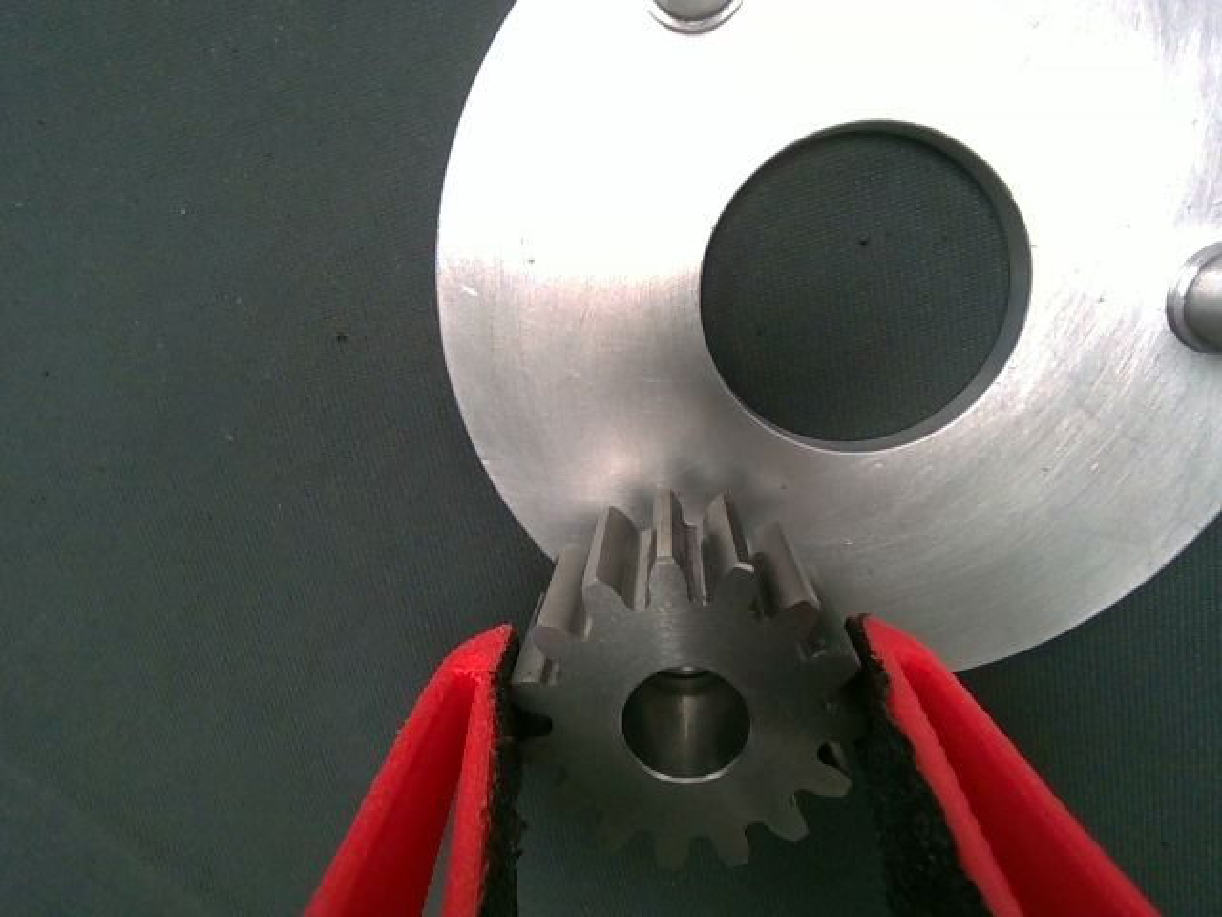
Input: How wide must the gripper open to fit around the planetary gear in m? Format: JSON
Output: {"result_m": 0.038}
Input: Depth of the disc from the viewer in m? Format: JSON
Output: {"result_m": 0.122}
Input: Length of the straight line joining the disc and the planetary gear in m? Format: JSON
Output: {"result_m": 0.055}
